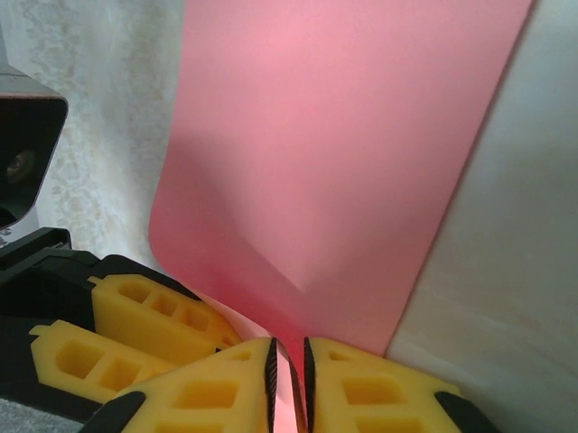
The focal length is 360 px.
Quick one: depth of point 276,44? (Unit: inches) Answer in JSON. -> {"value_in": 3.4}
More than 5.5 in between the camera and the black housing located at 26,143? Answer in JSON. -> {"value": false}
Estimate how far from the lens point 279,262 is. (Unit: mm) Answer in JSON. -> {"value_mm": 104}
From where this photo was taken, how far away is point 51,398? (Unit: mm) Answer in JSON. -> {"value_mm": 79}
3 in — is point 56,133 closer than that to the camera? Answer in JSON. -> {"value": false}
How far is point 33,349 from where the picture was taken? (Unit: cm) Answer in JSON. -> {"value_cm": 8.8}
